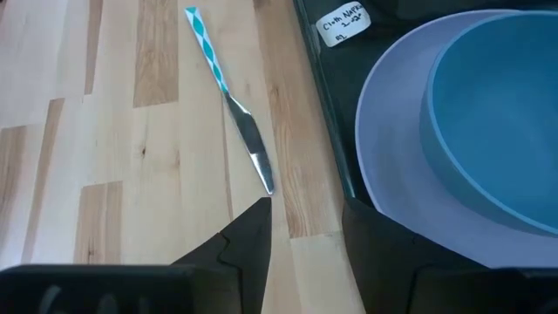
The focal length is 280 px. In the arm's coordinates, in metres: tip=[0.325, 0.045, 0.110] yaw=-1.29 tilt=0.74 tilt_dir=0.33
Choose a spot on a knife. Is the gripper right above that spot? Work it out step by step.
Knife: at (231, 103)
Where the gripper would land: (300, 241)
Error right in the image ≈ -0.065 m
Error up in the image ≈ 0.130 m
Image right, in the arm's axes = (cos(yaw), sin(yaw)) = (cos(-1.29), sin(-1.29)) = (0.277, -0.961)
Image up, in the arm's axes = (-sin(yaw), cos(yaw)) = (0.961, 0.277)
Move = error right × image right + error up × image up = -0.065 × (0.277, -0.961) + 0.130 × (0.961, 0.277) = (0.107, 0.098) m
Goal = tip + move = (0.325, 0.045) + (0.107, 0.098) = (0.432, 0.143) m
Length of the move = √(0.107² + 0.098²) = 0.145 m
Lined up (within 0.02 m)? 0.145 ≥ 0.02, so no
